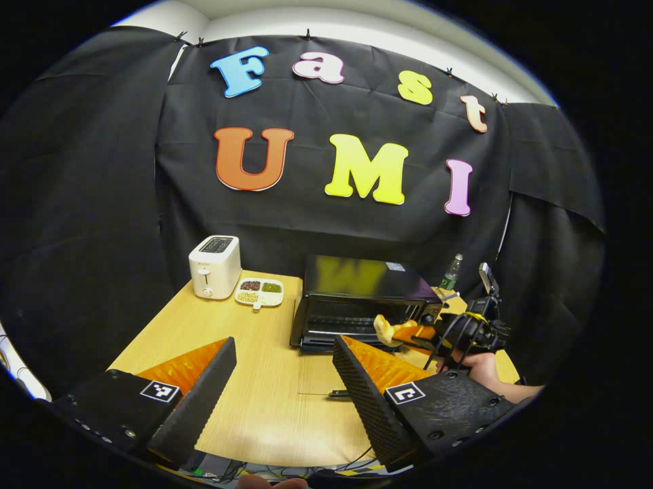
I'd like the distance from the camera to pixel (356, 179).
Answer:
About 0.807 m.
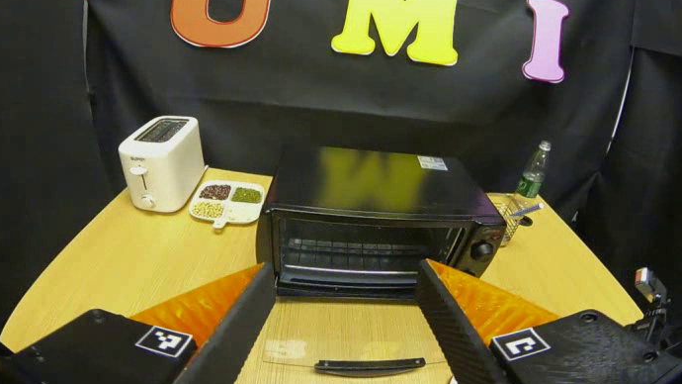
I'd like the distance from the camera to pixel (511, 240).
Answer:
About 0.609 m.
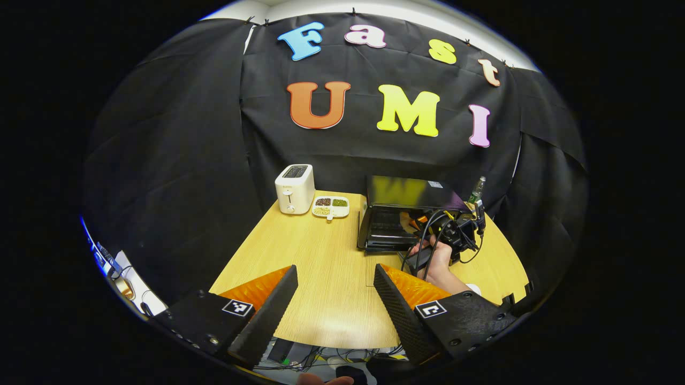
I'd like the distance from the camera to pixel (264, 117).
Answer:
About 0.691 m.
